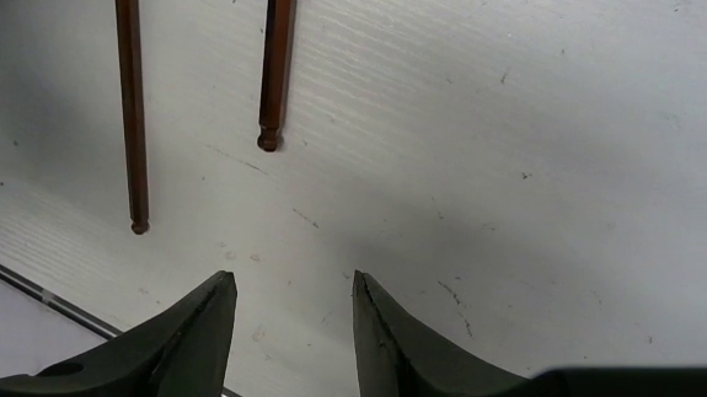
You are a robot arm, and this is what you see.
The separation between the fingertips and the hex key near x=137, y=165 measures 14 cm.
